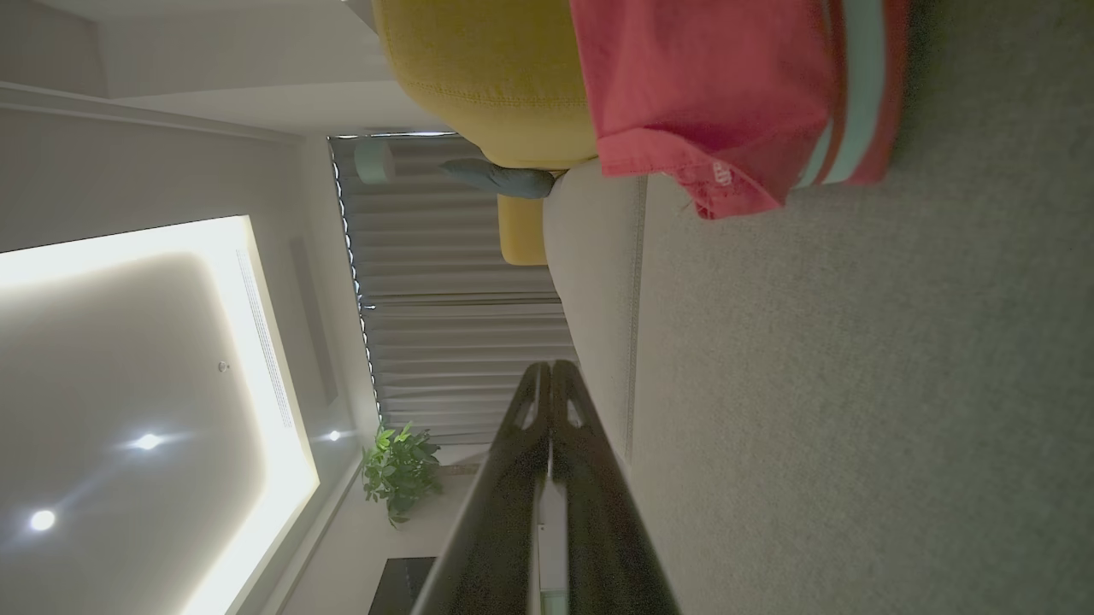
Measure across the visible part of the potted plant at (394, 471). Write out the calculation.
True size ≈ 74.1 cm
Endpoints: (366, 496), (429, 442)
Size in pixels = √((429 - 366)² + (496 - 442)²) = 83 px
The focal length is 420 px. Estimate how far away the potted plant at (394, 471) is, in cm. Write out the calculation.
Distance = focal length × true size / size in pixels = 420 × 74.1 / 83 = 375.0 cm
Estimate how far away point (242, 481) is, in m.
2.688
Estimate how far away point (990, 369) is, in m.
0.106
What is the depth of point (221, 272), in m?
2.590
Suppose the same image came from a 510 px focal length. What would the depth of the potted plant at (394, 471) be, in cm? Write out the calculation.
Distance = focal length × true size / size in pixels = 510 × 74.1 / 83 = 455.3 cm
